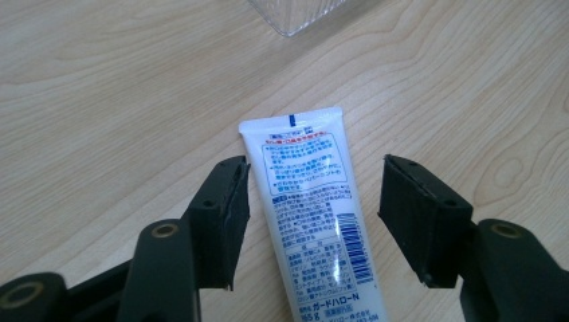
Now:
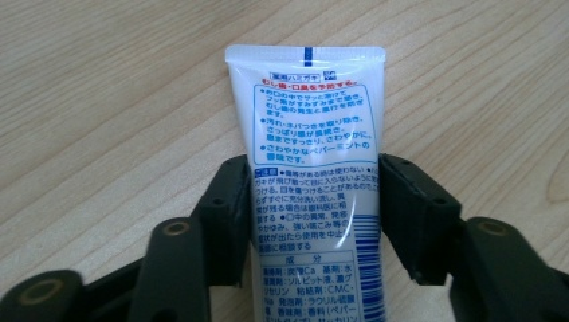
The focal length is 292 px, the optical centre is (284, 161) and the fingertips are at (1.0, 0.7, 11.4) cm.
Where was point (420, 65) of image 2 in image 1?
[381, 117]
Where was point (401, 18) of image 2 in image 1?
[367, 86]
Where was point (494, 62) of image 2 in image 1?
[431, 113]
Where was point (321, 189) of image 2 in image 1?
[315, 202]
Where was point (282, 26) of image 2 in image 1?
[275, 104]
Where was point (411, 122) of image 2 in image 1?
[377, 155]
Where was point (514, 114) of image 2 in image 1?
[447, 147]
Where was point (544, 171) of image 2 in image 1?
[471, 184]
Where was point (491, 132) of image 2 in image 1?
[433, 159]
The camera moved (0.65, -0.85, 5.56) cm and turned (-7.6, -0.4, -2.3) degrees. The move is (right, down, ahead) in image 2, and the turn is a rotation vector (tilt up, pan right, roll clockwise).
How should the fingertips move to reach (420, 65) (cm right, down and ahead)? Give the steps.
In image 1: (381, 117)
Lens distortion: small
Without the rotation = (381, 117) rotated by (7.6, 0.4, 2.3) degrees = (389, 80)
Disparity in x = 389 - 420 = -31 px
Pixels from centre = 389 - 284 = 105 px
Depth = (focal length * move right - pixels from centre * move ahead) / disparity = (292 * 0.65 - 105 * 5.56) / (-31) = (189.8 - 583.8) / (-31) = -394 / (-31) = 12.7 cm
Right of the camera = (x - centre x) * depth / focal length = (420 - 284) * 12.7 / 292 = 5.9 cm
Down from the camera = (y - centre y) * depth / focal length = (65 - 161) * 12.7 / 292 = -4.2 cm
From the fingertips = (right, down, depth) - fingertips = (5.9, -4.2, 12.7) - (1.0, 0.7, 11.4) = (4.9, -4.9, 1.3) cm
Between the fingers? no
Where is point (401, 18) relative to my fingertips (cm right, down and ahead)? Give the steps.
In image 1: (367, 86)
Lens distortion: small, but the point shifts too little to triangulate reliably
Depth ~ 12.7 cm
Right of the camera = (x - centre x) * depth / focal length = (401 - 284) * 12.7 / 292 = 5.1 cm
Down from the camera = (y - centre y) * depth / focal length = (18 - 161) * 12.7 / 292 = -6.2 cm
From the fingertips = (right, down, depth) - fingertips = (5.1, -6.2, 12.7) - (1.0, 0.7, 11.4) = (4.1, -6.9, 1.3) cm
Between the fingers? no
